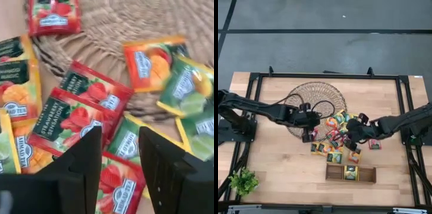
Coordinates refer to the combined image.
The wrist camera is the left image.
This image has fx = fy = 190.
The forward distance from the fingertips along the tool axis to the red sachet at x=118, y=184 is 56 millimetres.
